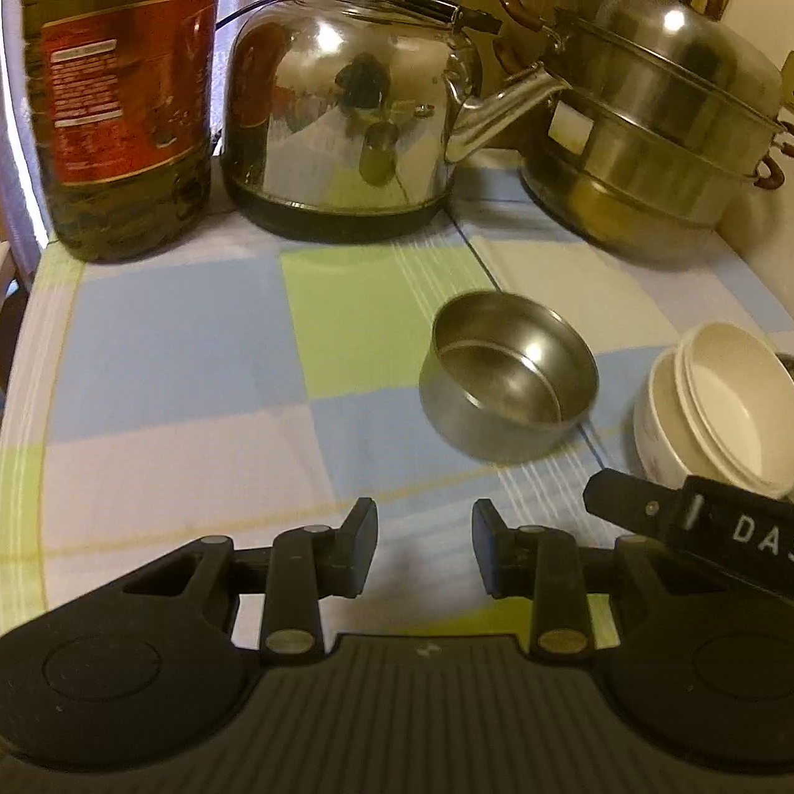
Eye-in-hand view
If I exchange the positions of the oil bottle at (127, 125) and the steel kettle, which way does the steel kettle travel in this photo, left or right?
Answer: left
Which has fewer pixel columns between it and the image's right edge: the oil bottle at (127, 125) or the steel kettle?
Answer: the steel kettle
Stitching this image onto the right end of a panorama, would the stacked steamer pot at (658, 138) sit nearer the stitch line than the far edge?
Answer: no
